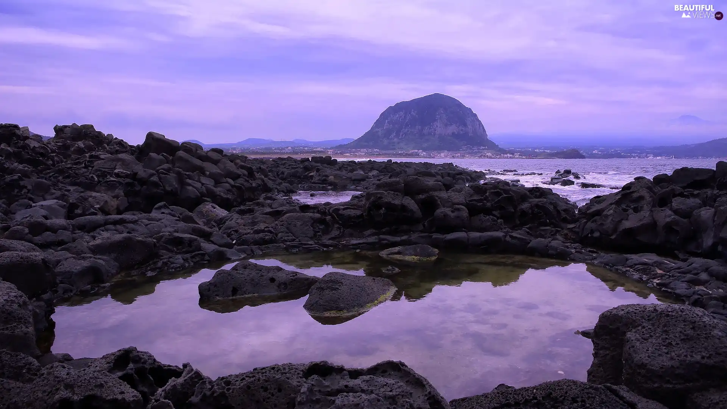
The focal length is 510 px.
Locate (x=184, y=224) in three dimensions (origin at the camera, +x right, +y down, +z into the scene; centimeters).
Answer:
(-484, 55, 1377)

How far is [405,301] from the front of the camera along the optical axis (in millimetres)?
8805

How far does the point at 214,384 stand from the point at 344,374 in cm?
108

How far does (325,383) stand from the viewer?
13.4ft

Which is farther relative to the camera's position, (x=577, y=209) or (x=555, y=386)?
(x=577, y=209)

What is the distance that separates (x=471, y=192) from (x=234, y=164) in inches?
648

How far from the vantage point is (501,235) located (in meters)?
13.2

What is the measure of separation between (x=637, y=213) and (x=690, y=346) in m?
9.86

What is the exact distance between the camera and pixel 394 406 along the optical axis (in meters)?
3.67

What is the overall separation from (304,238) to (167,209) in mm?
5181

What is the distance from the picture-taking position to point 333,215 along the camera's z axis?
50.2 ft

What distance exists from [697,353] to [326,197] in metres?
24.3

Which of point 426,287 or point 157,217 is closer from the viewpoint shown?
point 426,287

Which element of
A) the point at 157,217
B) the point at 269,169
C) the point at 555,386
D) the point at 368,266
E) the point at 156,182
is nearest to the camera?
the point at 555,386

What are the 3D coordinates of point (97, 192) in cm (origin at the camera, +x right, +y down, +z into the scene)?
(-957, -43, 1827)

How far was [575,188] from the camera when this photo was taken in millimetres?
36469

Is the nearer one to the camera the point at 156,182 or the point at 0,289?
the point at 0,289

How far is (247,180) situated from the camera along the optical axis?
25.2 metres

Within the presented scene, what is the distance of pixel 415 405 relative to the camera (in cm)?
381

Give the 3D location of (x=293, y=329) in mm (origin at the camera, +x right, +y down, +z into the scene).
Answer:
(-1032, 1833, 7457)

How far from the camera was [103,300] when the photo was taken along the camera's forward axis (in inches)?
354

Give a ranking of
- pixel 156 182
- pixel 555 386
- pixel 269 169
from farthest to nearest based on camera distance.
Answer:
pixel 269 169 → pixel 156 182 → pixel 555 386

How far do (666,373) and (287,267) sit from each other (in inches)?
332
